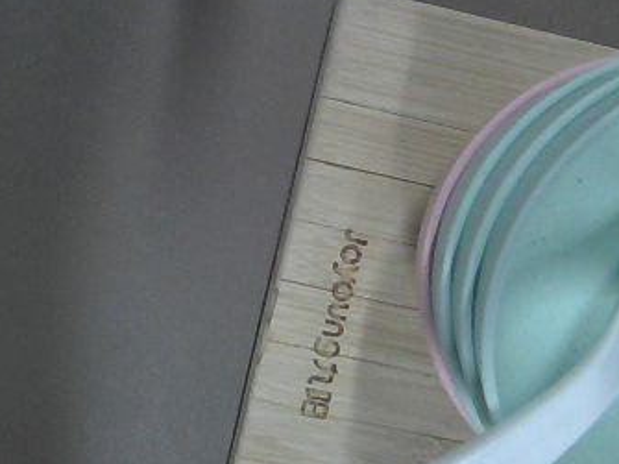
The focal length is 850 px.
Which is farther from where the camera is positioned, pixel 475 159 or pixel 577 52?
pixel 577 52

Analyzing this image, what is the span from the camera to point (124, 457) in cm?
32.5

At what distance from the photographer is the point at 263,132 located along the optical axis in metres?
0.318

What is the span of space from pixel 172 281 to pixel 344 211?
7.0 centimetres

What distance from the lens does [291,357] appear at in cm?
31.4

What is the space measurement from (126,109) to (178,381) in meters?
0.104

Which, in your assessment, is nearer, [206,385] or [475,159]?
[475,159]

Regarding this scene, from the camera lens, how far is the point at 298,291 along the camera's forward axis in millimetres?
311

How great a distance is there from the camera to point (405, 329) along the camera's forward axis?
1.045ft

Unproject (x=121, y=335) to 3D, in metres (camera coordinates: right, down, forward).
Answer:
(-0.071, 0.039, 0.319)

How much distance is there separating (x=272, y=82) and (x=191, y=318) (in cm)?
9.4

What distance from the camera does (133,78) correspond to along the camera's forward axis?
30.8 cm

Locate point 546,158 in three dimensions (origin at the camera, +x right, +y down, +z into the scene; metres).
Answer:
(0.056, -0.018, 0.208)

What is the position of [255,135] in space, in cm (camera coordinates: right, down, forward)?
(-2.0, -3.6, 31.8)

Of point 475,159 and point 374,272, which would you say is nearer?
point 475,159

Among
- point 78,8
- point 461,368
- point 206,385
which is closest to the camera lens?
point 461,368

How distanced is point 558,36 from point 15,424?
0.246m

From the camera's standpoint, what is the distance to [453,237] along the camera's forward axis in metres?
0.233

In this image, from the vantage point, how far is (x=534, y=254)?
9.82 inches

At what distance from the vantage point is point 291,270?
0.310 m

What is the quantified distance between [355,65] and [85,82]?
99mm

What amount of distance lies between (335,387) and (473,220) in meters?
0.115

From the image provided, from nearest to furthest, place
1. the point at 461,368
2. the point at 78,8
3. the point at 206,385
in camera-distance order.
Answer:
the point at 461,368, the point at 78,8, the point at 206,385
